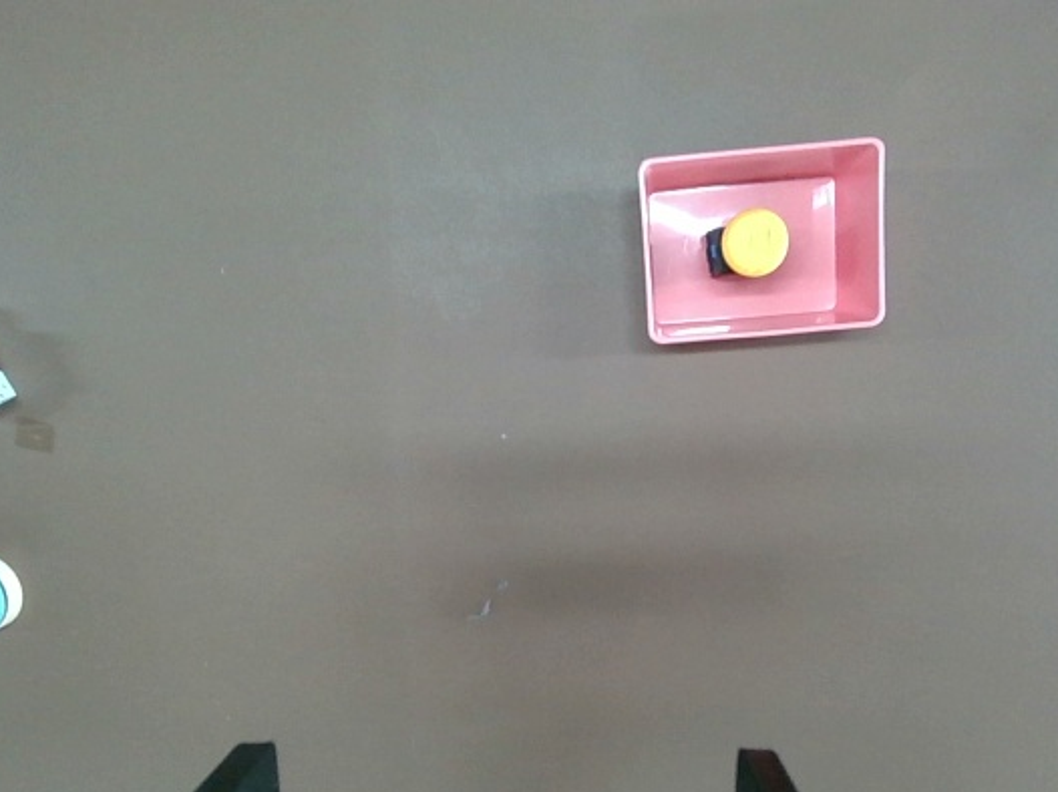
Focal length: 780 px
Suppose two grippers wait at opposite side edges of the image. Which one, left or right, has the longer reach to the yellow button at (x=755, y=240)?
left

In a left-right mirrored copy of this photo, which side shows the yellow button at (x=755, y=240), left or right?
left

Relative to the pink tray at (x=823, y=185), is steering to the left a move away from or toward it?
away from

